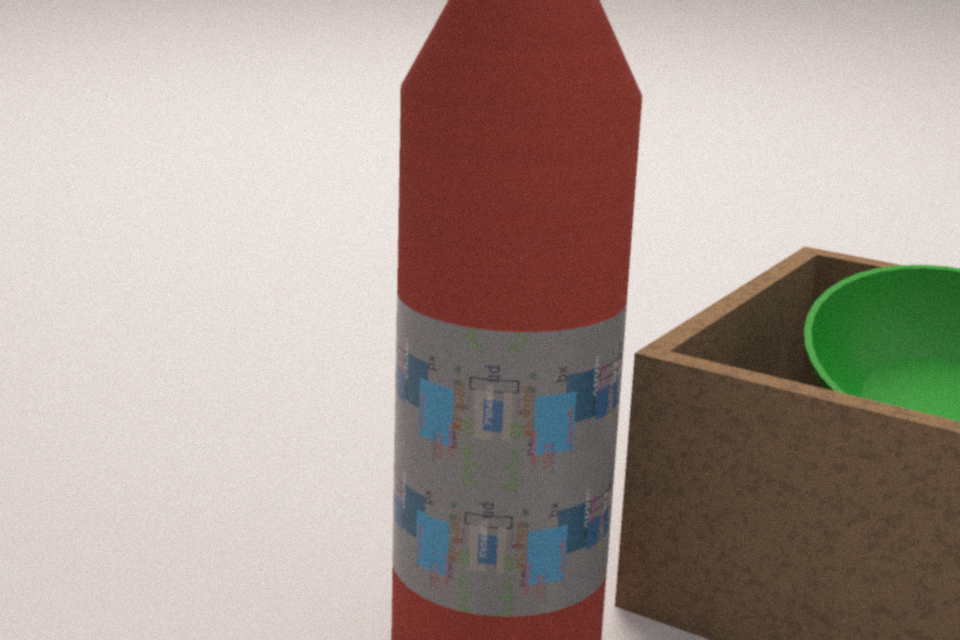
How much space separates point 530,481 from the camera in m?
0.507

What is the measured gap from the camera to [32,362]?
85.7 cm

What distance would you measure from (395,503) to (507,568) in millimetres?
55

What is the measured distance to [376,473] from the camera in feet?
2.387

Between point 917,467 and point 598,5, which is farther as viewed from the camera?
point 917,467

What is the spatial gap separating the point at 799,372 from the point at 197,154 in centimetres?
83.6

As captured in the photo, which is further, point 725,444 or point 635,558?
point 635,558

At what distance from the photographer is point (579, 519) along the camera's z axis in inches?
20.58

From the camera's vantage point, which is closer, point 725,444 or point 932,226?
point 725,444

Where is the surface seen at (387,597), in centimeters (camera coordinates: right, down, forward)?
(-4.1, 12.3, 61.1)

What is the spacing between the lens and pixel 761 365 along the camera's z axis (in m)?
0.678

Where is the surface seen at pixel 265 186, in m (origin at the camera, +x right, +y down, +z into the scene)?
(-0.201, -0.125, 1.292)

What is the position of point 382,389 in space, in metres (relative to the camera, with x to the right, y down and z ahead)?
(-0.059, 0.042, 0.836)

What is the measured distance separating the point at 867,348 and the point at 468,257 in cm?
24.2

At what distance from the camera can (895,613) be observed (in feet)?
1.764

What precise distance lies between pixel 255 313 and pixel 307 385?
0.450 ft

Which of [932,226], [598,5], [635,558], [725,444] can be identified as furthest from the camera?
[932,226]

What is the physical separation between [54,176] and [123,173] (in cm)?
6.3

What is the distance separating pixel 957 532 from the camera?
515mm

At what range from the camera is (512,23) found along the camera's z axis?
1.527 ft

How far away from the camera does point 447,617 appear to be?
531 millimetres

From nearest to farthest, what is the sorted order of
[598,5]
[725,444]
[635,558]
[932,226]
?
1. [598,5]
2. [725,444]
3. [635,558]
4. [932,226]

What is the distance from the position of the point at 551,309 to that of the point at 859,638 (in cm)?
19.2
